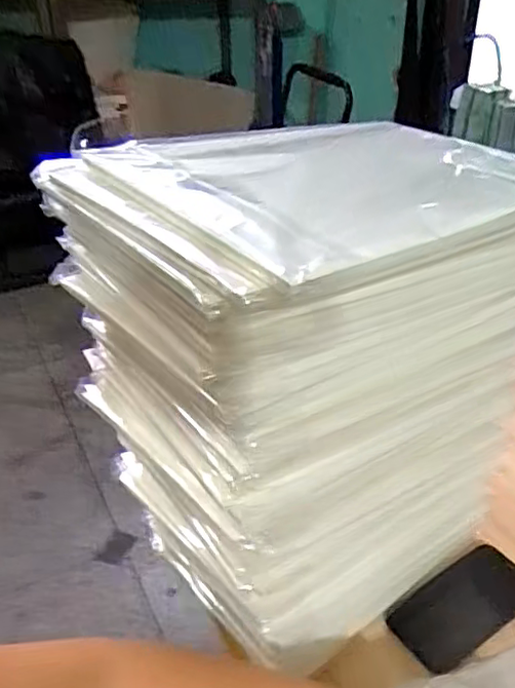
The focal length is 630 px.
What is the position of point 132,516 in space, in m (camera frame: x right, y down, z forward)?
(-0.342, 0.479, 1.748)

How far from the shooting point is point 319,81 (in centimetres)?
236.7

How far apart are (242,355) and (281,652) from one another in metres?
0.279

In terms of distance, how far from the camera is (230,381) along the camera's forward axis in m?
0.320

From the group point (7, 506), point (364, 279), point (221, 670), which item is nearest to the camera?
point (364, 279)

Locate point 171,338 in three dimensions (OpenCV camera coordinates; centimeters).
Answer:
(-4.5, -0.2, 34.9)

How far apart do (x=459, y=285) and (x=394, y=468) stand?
0.135 metres

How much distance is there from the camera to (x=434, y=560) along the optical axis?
1.870ft

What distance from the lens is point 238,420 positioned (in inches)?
12.71

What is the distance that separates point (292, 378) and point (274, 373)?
0.014m

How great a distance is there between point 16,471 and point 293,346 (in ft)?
5.924

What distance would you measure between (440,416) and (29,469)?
175.3cm

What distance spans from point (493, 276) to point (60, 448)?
180.4 centimetres

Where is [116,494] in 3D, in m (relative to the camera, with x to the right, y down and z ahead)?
(-0.396, 0.430, 1.800)

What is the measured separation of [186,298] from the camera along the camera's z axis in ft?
0.981

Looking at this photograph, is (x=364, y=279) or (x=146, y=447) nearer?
(x=364, y=279)

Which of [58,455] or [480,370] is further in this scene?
[58,455]

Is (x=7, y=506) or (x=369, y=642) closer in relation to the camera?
(x=369, y=642)

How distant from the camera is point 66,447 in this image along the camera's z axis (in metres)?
2.006

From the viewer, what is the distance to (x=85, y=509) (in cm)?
178.7

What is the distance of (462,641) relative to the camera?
22.53 inches

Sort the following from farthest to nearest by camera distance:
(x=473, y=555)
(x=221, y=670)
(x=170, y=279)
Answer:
(x=473, y=555) → (x=221, y=670) → (x=170, y=279)

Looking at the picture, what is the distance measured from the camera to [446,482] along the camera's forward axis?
496mm
